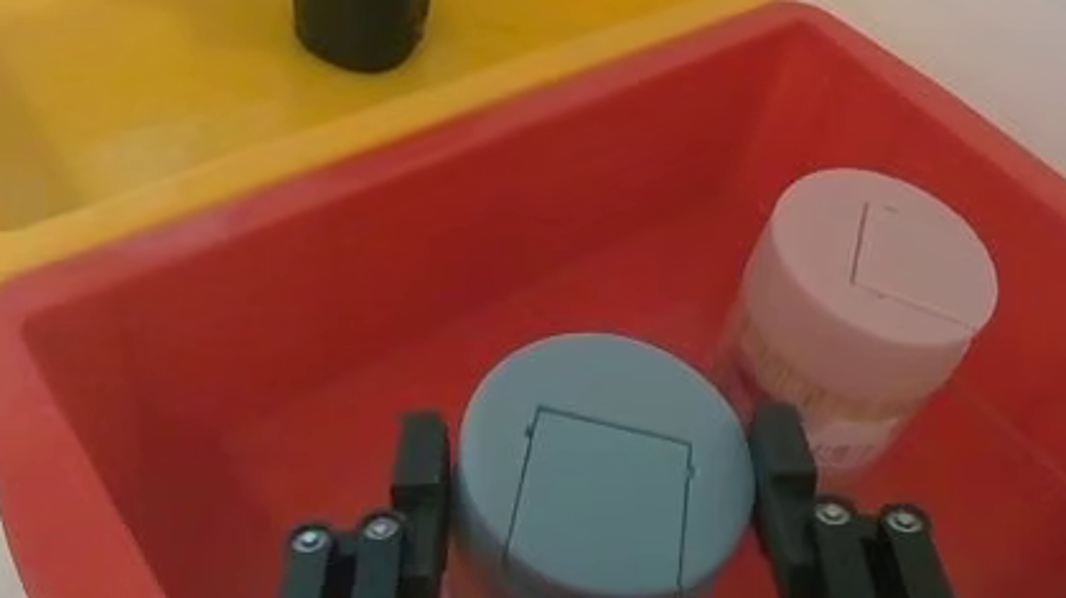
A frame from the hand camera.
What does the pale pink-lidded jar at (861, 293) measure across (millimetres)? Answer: Probably around 55 mm.
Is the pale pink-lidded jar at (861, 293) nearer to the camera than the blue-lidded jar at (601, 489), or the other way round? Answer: The nearer one is the blue-lidded jar.
